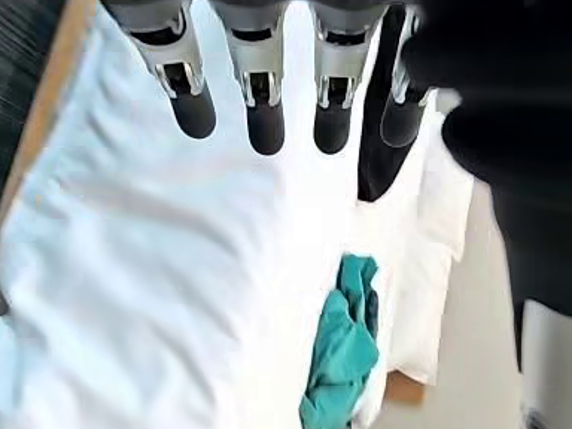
<question>Report the depth value at the surface at (359, 49). Use a full sentence.</question>
<answer>The estimated depth of the surface at (359, 49) from the camera is 5.6 in.</answer>
<question>Identify the one closer to the camera: the surface at (538, 370) or the surface at (242, 286). Use a full sentence.</question>
<answer>Out of the surface at (538, 370) and the surface at (242, 286), closest to the camera is the surface at (538, 370).</answer>
<question>is the camera less than 33 in away from the surface at (233, 264)
Answer yes or no.</question>
<answer>yes</answer>
<question>Tell me: the surface at (321, 203) or the surface at (520, 186), which is nearer the camera? Use a full sentence.</question>
<answer>Comparing the surface at (321, 203) with the surface at (520, 186), the nearer to the camera is the surface at (520, 186).</answer>
<question>So how far away from us is the surface at (32, 42) in this picture? Use a full sentence.</question>
<answer>In camera coordinates, the surface at (32, 42) has a depth of 30.3 in.</answer>
